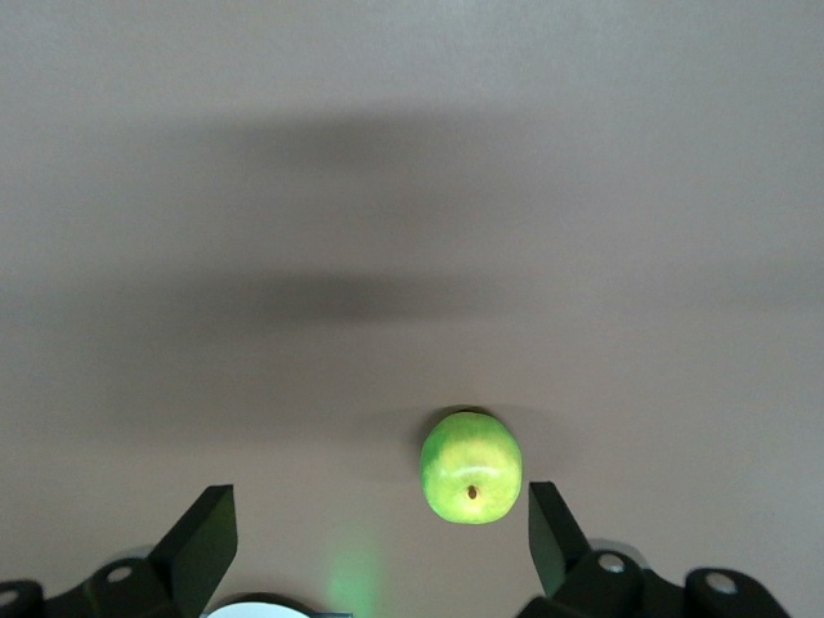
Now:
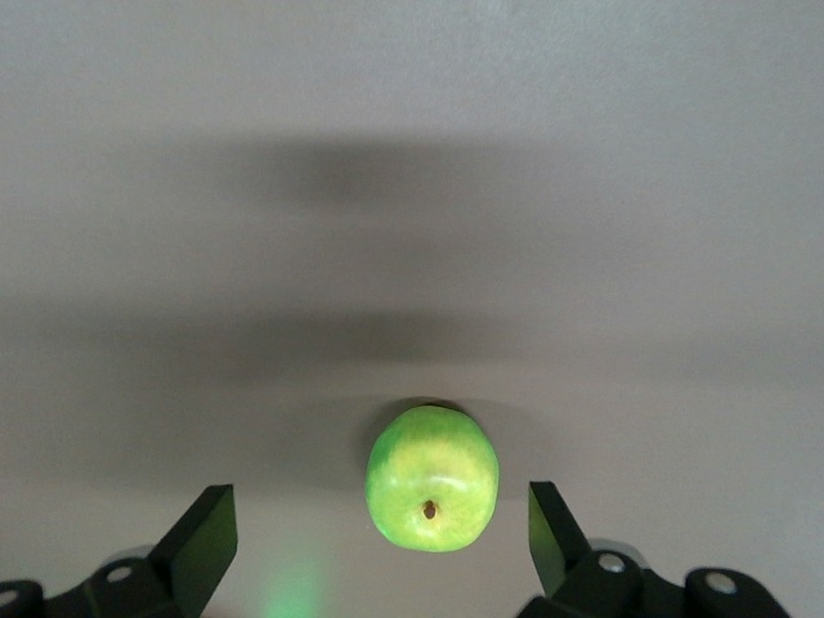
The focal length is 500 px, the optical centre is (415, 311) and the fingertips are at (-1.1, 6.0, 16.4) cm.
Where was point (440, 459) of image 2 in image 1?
[478, 453]
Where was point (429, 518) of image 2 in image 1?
[472, 498]
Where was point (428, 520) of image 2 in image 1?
[471, 500]
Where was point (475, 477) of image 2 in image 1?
[505, 465]
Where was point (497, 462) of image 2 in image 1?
[521, 453]
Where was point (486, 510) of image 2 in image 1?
[514, 489]
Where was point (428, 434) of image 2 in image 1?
[466, 435]
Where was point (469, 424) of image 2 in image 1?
[496, 424]
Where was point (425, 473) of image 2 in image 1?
[467, 465]
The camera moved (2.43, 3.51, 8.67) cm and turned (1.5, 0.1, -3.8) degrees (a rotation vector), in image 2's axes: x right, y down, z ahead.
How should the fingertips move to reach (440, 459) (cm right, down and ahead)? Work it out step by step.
Same point in image 1: (478, 453)
Lens distortion: small
Corrected for the turn = (478, 453) rotated by (-1.5, -0.1, 3.8) degrees = (468, 471)
Disparity in x = 468 - 440 = 28 px
Pixels from centre = 468 - 415 = 53 px
Depth = (focal length * move right - pixels from centre * move ahead) / disparity = (500 * 2.43 - 53 * 8.67) / 28 = (1215 - 459.51) / 28 = 755.49 / 28 = 27.0 cm
Right of the camera = (x - centre x) * depth / focal length = (440 - 415) * 27.0 / 500 = 1.4 cm
Down from the camera = (y - centre y) * depth / focal length = (459 - 311) * 27.0 / 500 = 8.0 cm
Offset = (right, down, depth) - fingertips = (1.4, 8.0, 27.0) - (-1.1, 6.0, 16.4) = (2.5, 2.0, 10.6) cm
Would closing now pinch that exact spot? no
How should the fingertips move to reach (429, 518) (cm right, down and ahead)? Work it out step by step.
Same point in image 1: (472, 498)
Lens distortion: small
Corrected for the turn = (472, 498) rotated by (-1.5, -0.1, 3.8) degrees = (459, 516)
Disparity in x = 459 - 429 = 30 px
Pixels from centre = 459 - 415 = 44 px
Depth = (focal length * move right - pixels from centre * move ahead) / disparity = (500 * 2.43 - 44 * 8.67) / 30 = (1215 - 381.48) / 30 = 833.52 / 30 = 27.8 cm
Right of the camera = (x - centre x) * depth / focal length = (429 - 415) * 27.8 / 500 = 0.8 cm
Down from the camera = (y - centre y) * depth / focal length = (518 - 311) * 27.8 / 500 = 11.5 cm
Offset = (right, down, depth) - fingertips = (0.8, 11.5, 27.8) - (-1.1, 6.0, 16.4) = (1.9, 5.5, 11.4) cm
Would closing now pinch that exact spot? no
